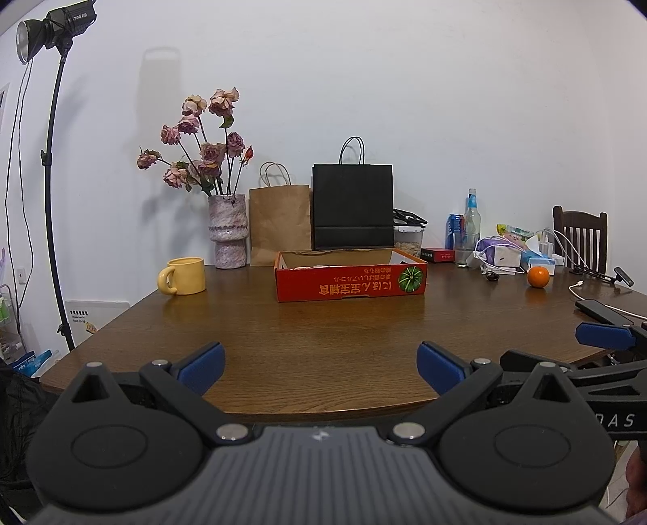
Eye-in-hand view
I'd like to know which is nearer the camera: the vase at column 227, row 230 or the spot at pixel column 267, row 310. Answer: spot at pixel column 267, row 310
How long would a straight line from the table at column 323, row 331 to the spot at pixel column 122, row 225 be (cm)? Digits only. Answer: 99.9
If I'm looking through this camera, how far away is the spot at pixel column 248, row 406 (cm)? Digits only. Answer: 28.6
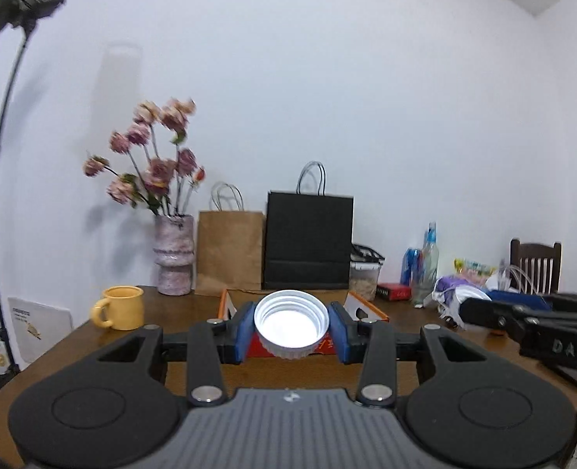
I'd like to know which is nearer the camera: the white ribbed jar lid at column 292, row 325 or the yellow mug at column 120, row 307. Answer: white ribbed jar lid
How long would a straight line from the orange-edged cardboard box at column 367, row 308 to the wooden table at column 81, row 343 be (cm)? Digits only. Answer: 62.1
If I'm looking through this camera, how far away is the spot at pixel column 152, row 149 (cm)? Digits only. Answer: 87.8
